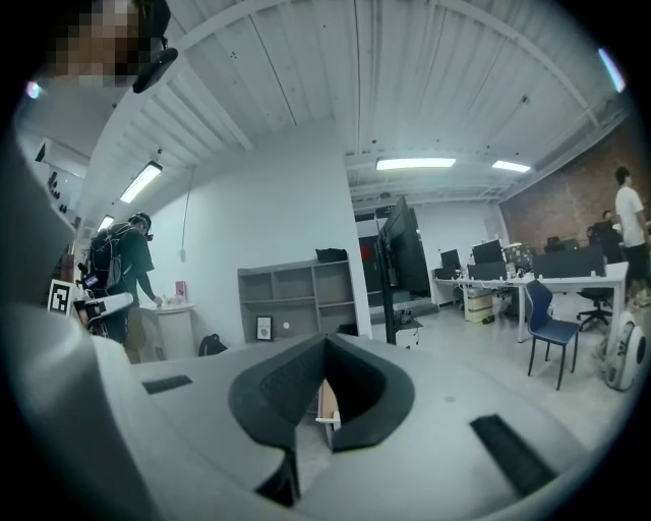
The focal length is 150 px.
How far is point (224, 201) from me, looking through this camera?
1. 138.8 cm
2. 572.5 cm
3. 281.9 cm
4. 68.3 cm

1. 138.8 cm

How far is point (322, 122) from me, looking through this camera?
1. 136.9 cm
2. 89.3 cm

1. 136.9 cm

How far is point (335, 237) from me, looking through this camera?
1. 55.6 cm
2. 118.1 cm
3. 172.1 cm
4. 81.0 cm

2. 118.1 cm

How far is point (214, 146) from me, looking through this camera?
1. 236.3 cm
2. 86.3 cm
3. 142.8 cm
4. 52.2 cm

3. 142.8 cm

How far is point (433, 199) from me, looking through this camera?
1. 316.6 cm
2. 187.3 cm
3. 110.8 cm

1. 316.6 cm

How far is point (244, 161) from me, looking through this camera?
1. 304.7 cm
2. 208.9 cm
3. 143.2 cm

3. 143.2 cm

